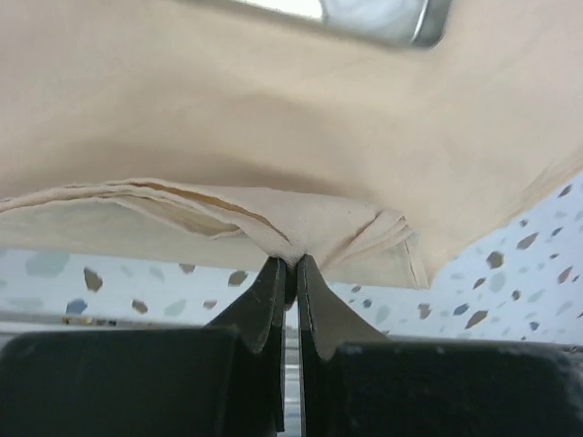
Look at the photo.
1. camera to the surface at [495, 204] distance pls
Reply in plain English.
I'd estimate 12.7 inches.
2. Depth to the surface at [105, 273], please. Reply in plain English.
It's about 10.7 inches away.
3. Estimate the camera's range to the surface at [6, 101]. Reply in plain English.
Estimated at 8.5 inches.
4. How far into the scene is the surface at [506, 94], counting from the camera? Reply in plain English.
11.1 inches.
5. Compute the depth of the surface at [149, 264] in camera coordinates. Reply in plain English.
Roughly 10.9 inches.
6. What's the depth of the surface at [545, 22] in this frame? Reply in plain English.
I'd estimate 10.4 inches.
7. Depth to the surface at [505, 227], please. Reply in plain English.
Depth: 13.3 inches.
